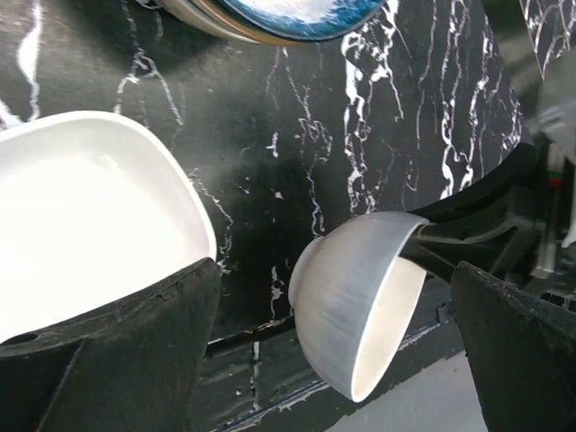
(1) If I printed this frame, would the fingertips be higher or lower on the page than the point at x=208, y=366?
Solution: Higher.
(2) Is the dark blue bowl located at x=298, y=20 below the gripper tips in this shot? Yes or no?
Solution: No.
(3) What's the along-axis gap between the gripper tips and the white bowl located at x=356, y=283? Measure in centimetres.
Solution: 2.0 cm.
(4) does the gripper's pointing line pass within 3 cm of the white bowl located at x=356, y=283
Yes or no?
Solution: No.
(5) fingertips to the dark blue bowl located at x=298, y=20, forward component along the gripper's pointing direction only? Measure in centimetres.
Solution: 8.2 cm.
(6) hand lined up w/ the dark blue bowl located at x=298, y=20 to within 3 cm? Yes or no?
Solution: No.
